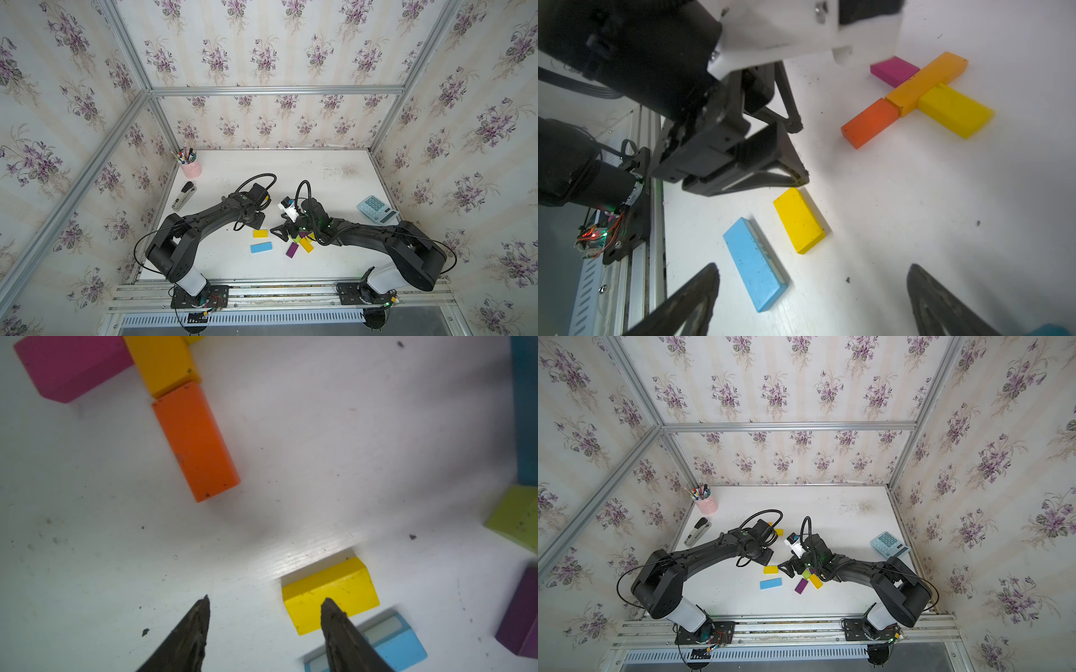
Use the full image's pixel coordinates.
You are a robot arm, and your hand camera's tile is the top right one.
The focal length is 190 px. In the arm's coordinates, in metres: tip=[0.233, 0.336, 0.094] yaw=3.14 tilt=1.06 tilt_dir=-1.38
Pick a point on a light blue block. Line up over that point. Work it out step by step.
Light blue block: pixel (754, 265)
Going straight down, the gripper lands at: (841, 283)
Offset right in the picture ~ -0.081 m
Offset up in the picture ~ 0.015 m
Picture right, in the arm's axes = (cos(yaw), sin(yaw)) = (cos(3.14), sin(3.14)) = (-1.000, 0.002)
Picture up, in the arm's axes = (-sin(yaw), cos(yaw)) = (-0.002, -1.000)
Move = offset right * picture right + offset up * picture up = -0.081 * (-1.000, 0.002) + 0.015 * (-0.002, -1.000) = (0.081, -0.015) m
New position = tip + move = (0.233, 0.336) + (0.081, -0.015) = (0.314, 0.321) m
Length of the move = sqrt(0.081**2 + (-0.015)**2) = 0.082 m
Lined up before the move (within 0.02 m)? 0.082 >= 0.02, so no
